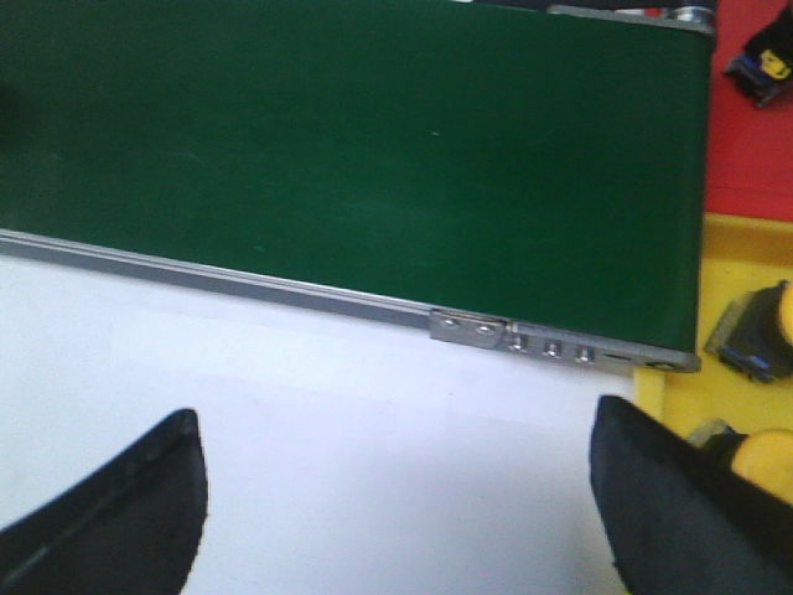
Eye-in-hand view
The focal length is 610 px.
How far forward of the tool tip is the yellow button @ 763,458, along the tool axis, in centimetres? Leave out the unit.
10.0
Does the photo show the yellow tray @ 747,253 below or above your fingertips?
above
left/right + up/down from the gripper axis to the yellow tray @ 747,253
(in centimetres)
right by 18.3 and down by 2.8
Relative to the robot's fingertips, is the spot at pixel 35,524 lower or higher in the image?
lower
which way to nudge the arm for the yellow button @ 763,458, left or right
right
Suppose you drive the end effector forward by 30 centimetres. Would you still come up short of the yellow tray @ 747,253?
no
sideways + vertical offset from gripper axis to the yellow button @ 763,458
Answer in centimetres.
right by 13.8 and down by 7.4
